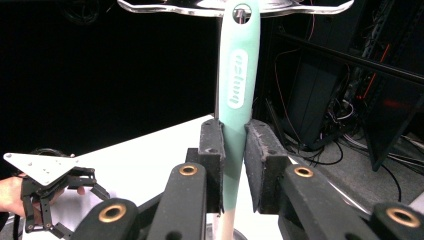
Input: Which is nearer in depth, the spot at (x=353, y=171) or the handle near (x=237, y=75)? Answer in JSON.
Output: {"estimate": "handle near (x=237, y=75)"}
Input: distance the handle near (x=237, y=75) and the spot at (x=392, y=122)
I need it in inches. Answer in JSON.
Output: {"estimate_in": 55.1}
Input: Would you say the spot at (x=156, y=43) is behind the spot at (x=233, y=90), depth-wise, from the camera's view? Answer in JSON.
Output: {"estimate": true}
Input: Is the spot at (x=392, y=122) farther from the camera than the spot at (x=280, y=111)? Answer in JSON.
Output: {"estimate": false}
Input: Estimate the distance from the camera to the spot at (x=164, y=103). I need it in inches. Answer in JSON.
Output: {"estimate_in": 52.3}
Input: i need the depth for the spot at (x=330, y=66)
I need it in inches. Answer in JSON.
Output: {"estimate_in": 46.6}
Input: how far away is the spot at (x=280, y=111) from the spot at (x=330, y=66)
I need it in inches. Answer in JSON.
Output: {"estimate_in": 19.0}
